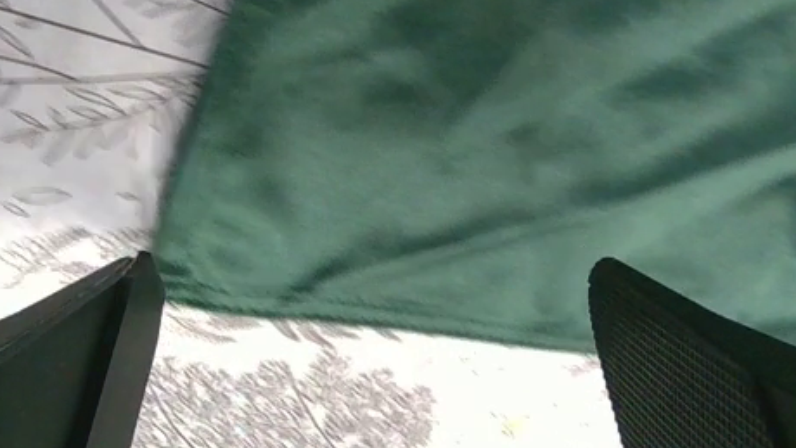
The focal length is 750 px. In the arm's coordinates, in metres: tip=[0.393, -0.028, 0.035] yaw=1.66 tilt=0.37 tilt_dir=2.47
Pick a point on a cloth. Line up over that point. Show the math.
Cloth: at (670, 21)
Spot straight below the gripper: (345, 203)
Gap right in the image ≈ 0.072 m
Gap up in the image ≈ 0.037 m
Image right, in the arm's axes = (cos(yaw), sin(yaw)) = (cos(1.66), sin(1.66)) = (-0.089, 0.996)
Image up, in the arm's axes = (-sin(yaw), cos(yaw)) = (-0.996, -0.089)
Move = gap right × image right + gap up × image up = 0.072 × (-0.089, 0.996) + 0.037 × (-0.996, -0.089) = (-0.043, 0.068) m
Goal = tip + move = (0.393, -0.028) + (-0.043, 0.068) = (0.350, 0.040) m
Distance to move = √((-0.043)² + 0.068²) = 0.080 m
Lined up to begin with (within 0.02 m)? 0.080 ≥ 0.02, so no
